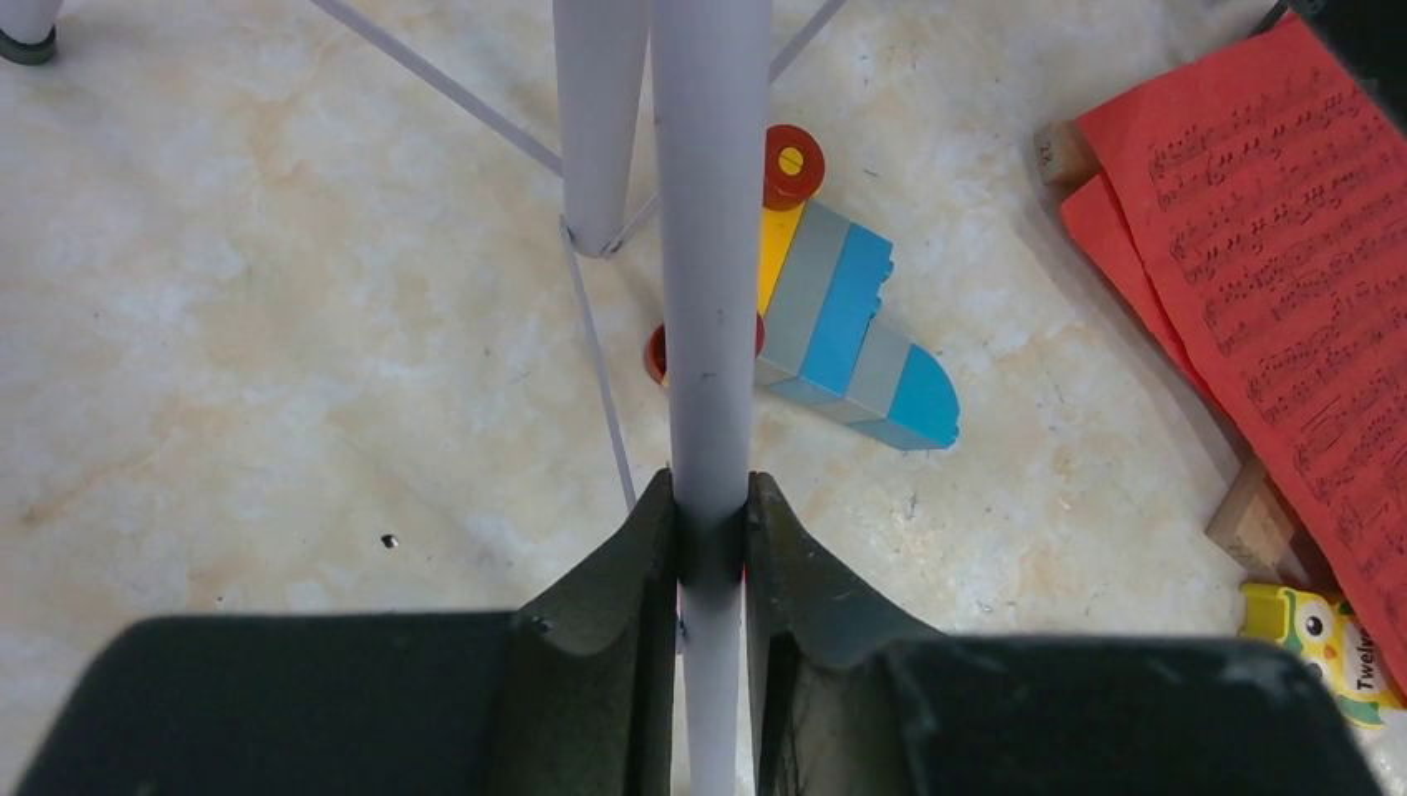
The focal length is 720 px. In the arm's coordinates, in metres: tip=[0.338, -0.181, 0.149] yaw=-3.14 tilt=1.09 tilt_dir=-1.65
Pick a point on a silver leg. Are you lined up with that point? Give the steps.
Silver leg: at (593, 158)
Spot straight below the gripper: (662, 519)
Error right in the picture ~ -0.029 m
Error up in the picture ~ 0.092 m
Picture right, in the arm's axes = (cos(yaw), sin(yaw)) = (cos(-3.14), sin(-3.14)) = (-1.000, -0.002)
Picture up, in the arm's axes = (-sin(yaw), cos(yaw)) = (0.002, -1.000)
Move = error right * picture right + error up * picture up = -0.029 * (-1.000, -0.002) + 0.092 * (0.002, -1.000) = (0.029, -0.092) m
Goal = tip + move = (0.338, -0.181) + (0.029, -0.092) = (0.367, -0.273) m
Length of the move = sqrt(0.029**2 + (-0.092)**2) = 0.096 m
Lined up (within 0.02 m)? 0.096 >= 0.02, so no
